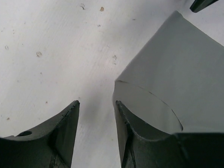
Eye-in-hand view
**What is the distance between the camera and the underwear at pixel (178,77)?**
approx. 20.3 centimeters

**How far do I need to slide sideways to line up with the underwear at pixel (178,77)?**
right: 11.0 centimeters

